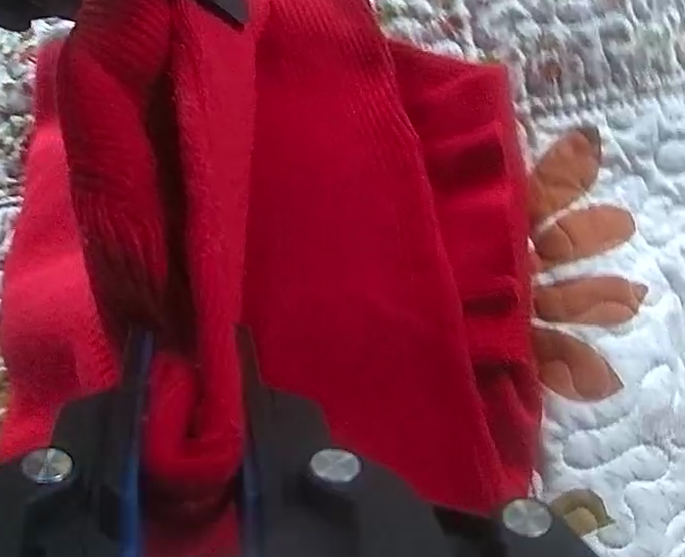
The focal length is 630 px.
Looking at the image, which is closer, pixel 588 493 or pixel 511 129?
pixel 588 493

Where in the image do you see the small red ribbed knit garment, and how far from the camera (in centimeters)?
(328, 180), 28.9 centimeters

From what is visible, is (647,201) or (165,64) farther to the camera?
(647,201)

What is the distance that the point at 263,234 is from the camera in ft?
0.94

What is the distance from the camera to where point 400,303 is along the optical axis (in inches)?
10.53

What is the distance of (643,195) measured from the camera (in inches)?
11.86

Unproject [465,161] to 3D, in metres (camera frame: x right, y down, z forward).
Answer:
(0.058, -0.052, 0.284)

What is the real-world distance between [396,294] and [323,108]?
99 millimetres

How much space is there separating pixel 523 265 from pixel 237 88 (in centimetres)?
14.9

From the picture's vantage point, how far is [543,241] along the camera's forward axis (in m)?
0.29

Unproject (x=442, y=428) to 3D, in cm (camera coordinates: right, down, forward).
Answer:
(4.2, 6.1, 25.0)

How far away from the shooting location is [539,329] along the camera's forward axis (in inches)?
10.65

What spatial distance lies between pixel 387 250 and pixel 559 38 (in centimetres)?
15.6

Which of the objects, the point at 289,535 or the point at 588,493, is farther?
the point at 588,493

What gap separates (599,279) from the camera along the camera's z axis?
0.28 metres

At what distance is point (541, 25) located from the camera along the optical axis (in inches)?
12.27

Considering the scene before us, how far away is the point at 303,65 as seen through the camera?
303 millimetres
